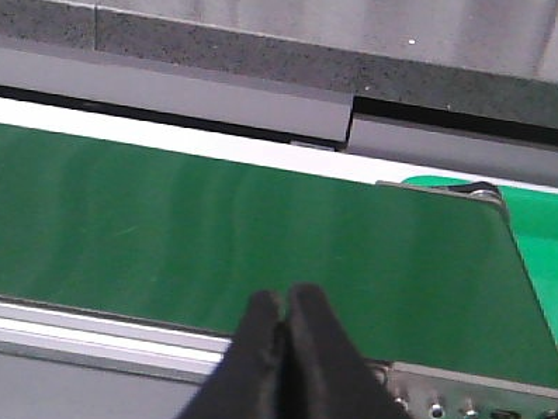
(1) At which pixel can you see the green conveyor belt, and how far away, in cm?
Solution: (158, 239), 33.1cm
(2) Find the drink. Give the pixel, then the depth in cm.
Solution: not visible
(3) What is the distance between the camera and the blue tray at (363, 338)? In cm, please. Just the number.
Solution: not in view
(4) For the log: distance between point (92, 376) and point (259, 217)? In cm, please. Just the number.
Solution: 11.2
